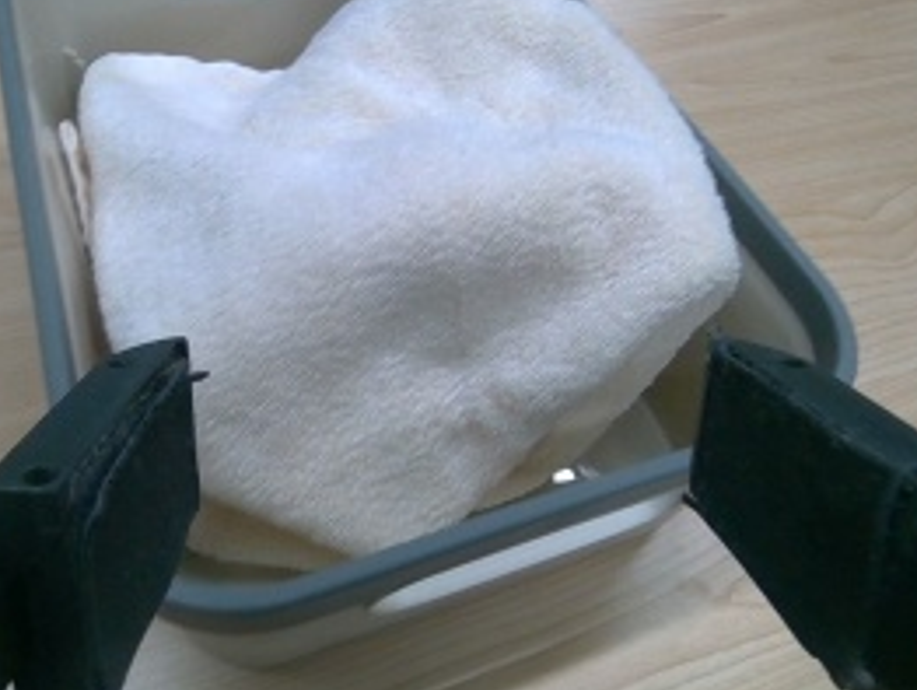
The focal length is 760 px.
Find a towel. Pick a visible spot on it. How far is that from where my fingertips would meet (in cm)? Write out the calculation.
Where the fingertips would meet: pixel (432, 394), depth ≈ 11.4 cm
Towel: pixel (414, 239), depth ≈ 17.7 cm
Forward = object depth − fingertip depth = 17.7 − 11.4 = 6.3 cm
Right of the fingertips ≈ 0.1 cm
Down from the fingertips ≈ -3.2 cm
Distance = √(forward² + right² + down²) = √(6.3² + 0.1² + (-3.2)²) = 7.1 cm
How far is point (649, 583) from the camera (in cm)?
24.4
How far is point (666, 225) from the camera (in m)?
0.18
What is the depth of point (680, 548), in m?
0.25
